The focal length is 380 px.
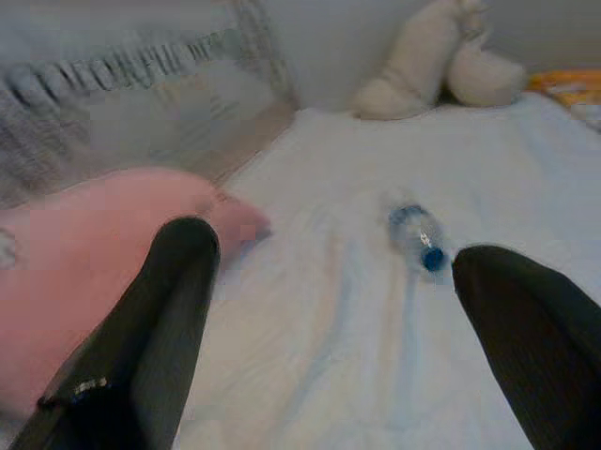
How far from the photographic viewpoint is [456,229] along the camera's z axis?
1.808ft

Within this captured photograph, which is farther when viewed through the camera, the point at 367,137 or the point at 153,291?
the point at 367,137

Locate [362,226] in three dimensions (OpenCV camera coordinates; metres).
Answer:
(0.094, -0.005, 0.599)

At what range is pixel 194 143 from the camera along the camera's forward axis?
2.766 ft

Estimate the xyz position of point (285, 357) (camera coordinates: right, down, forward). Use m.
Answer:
(-0.016, 0.133, 0.398)

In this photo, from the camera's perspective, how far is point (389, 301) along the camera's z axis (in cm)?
44.4

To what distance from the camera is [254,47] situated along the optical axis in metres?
1.151

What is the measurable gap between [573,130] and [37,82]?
980 mm

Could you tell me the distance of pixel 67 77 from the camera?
58.7 cm

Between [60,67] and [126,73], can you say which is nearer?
[60,67]

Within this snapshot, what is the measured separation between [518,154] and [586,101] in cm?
35.2

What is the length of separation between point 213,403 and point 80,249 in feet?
0.669

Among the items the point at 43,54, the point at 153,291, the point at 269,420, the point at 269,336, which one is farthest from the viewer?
the point at 43,54

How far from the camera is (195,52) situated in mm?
894

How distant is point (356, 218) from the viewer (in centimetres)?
62.4

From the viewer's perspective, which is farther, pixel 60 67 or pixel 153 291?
pixel 60 67

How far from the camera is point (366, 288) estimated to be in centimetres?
47.0

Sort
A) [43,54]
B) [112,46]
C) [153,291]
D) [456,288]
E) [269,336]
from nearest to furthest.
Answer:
[153,291], [456,288], [269,336], [43,54], [112,46]

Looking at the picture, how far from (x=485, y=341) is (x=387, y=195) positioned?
23.85 inches

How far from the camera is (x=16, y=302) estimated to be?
1.103ft

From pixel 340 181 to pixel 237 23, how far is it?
0.639m

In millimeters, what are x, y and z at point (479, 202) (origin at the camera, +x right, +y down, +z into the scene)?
(283, -44, 609)

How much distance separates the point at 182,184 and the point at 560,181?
1.954 feet
